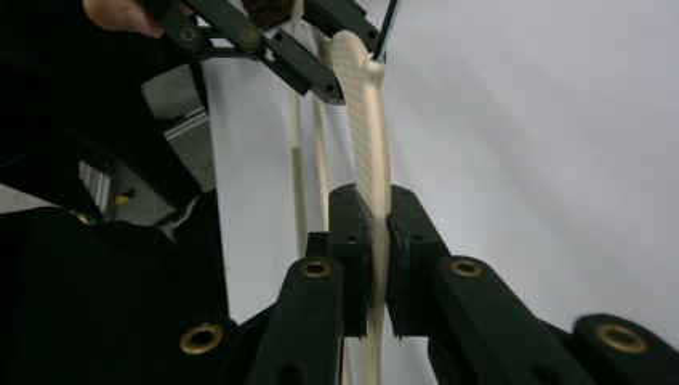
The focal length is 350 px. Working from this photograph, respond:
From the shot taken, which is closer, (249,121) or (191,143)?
(249,121)

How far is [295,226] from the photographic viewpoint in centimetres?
21.5

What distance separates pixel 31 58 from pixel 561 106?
394 mm

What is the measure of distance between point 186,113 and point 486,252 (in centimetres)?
152.8

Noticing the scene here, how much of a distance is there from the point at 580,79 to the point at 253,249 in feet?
0.719

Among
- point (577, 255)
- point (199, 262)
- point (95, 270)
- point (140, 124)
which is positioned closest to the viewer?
point (577, 255)

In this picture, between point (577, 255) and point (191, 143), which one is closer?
point (577, 255)

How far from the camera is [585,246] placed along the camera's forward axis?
0.158m

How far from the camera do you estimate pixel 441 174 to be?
20.1cm

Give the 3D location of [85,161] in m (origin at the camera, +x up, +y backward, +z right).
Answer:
(0.125, -1.399, -1.025)

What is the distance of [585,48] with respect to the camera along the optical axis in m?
0.210

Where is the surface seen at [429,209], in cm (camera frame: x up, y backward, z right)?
(-0.9, -19.2, 5.0)

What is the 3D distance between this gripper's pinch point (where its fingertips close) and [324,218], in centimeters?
10.2

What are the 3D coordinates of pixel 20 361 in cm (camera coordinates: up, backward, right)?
(-10.8, -22.0, -20.2)

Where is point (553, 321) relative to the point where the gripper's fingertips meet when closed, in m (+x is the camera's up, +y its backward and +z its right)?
(-0.049, -0.035, 0.083)

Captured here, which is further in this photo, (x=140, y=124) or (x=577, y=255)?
(x=140, y=124)

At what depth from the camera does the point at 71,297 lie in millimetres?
259

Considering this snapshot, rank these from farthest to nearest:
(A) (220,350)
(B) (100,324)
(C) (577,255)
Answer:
(B) (100,324) > (C) (577,255) > (A) (220,350)

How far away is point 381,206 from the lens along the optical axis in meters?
0.090

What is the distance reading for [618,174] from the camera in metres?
0.168

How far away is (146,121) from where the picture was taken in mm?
445

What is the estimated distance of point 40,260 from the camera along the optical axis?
0.905 feet

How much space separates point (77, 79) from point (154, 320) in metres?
0.235

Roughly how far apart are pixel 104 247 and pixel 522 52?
1.208 feet

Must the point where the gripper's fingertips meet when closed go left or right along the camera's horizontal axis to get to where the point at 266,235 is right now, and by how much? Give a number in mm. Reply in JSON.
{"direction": "left", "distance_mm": 54}

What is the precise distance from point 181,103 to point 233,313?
152.4 centimetres

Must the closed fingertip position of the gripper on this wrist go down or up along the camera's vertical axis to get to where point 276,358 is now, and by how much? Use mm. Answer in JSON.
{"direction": "down", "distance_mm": 18}
